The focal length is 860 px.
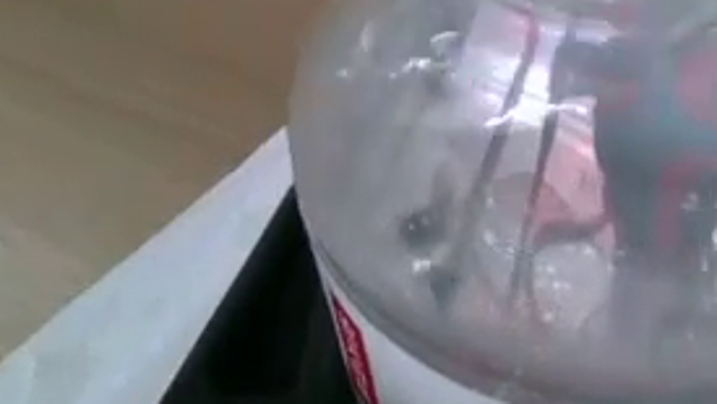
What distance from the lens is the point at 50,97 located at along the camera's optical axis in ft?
1.57

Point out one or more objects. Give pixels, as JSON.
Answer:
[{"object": "bottle", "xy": [645, 155]}]

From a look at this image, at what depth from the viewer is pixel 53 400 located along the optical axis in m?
0.19

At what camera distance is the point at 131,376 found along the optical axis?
0.625ft

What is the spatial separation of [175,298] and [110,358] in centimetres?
1.8

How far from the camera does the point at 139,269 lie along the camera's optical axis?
20.5 cm

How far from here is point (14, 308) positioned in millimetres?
385

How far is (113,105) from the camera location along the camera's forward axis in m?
0.47

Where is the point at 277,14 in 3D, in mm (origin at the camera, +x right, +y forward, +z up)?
(-44, 502, 108)

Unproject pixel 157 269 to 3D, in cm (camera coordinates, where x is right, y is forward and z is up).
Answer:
(-4.4, 20.3, -1.5)

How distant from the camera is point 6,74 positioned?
0.50m

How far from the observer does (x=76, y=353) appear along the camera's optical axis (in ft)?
0.64
